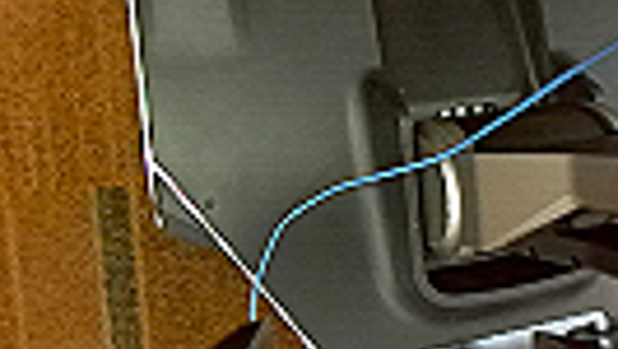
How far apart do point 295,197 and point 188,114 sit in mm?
125

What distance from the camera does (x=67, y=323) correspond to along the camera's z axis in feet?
2.187

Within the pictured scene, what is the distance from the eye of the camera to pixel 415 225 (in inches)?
14.64

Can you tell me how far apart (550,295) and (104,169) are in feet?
2.025

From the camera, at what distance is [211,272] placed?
2.274 feet

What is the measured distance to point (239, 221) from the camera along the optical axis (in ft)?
1.289

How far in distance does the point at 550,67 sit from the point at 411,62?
0.511 feet

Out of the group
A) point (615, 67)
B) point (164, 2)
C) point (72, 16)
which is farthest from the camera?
point (72, 16)

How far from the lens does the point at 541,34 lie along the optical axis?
0.444 m

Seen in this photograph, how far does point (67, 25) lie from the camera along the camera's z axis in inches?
24.61

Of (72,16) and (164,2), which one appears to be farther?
(72,16)

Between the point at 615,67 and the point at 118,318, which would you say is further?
the point at 118,318

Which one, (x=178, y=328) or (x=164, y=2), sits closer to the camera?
(x=164, y=2)

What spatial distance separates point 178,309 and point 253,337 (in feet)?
2.052

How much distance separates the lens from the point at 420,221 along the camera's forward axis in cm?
37.3

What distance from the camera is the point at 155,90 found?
38.6 cm

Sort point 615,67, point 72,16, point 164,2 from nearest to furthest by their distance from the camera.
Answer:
point 164,2 < point 615,67 < point 72,16

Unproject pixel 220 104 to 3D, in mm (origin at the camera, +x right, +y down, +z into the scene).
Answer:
(-81, -65, 392)

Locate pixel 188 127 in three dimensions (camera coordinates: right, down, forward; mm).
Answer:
(-110, -43, 388)

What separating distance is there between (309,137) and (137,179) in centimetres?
37.6

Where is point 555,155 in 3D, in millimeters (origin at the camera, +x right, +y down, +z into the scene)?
(146, -11, 244)

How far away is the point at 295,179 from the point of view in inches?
15.61

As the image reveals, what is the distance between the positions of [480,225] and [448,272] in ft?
0.405
